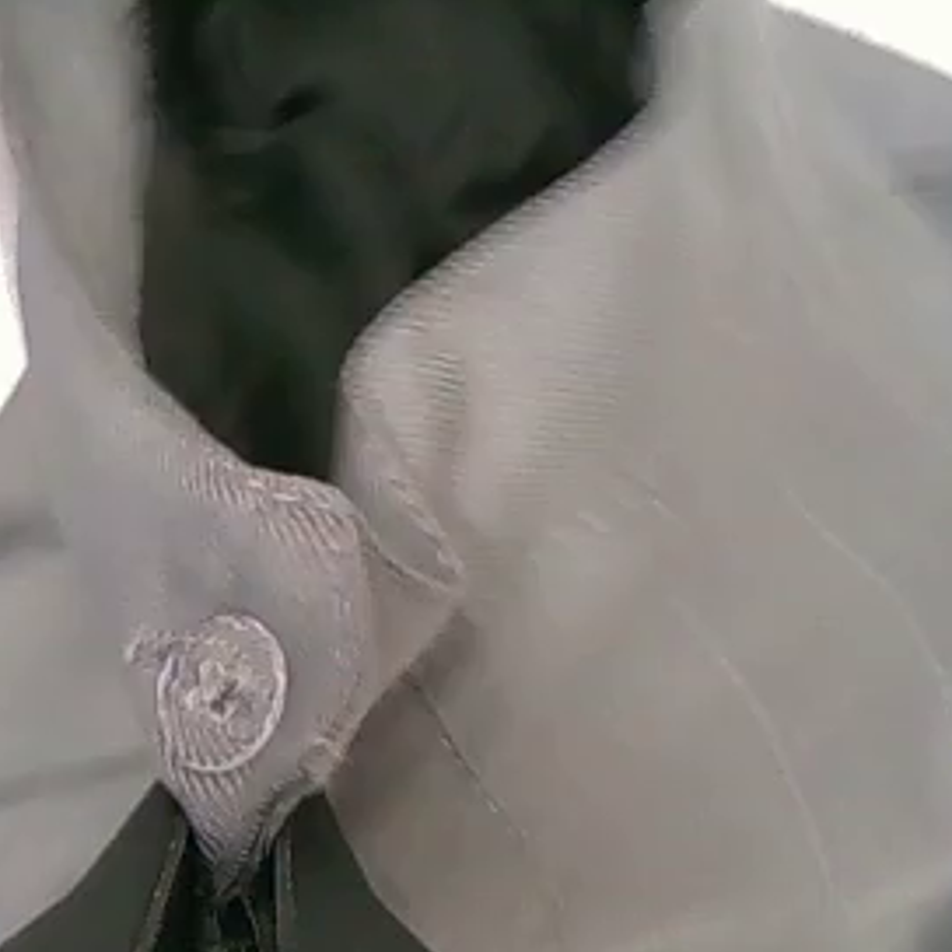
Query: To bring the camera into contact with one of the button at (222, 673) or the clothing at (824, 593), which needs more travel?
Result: the clothing
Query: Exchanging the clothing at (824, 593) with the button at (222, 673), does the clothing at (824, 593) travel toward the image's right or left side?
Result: left
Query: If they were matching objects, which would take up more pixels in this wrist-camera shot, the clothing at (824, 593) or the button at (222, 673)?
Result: the button
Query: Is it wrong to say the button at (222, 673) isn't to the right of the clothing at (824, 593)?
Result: no
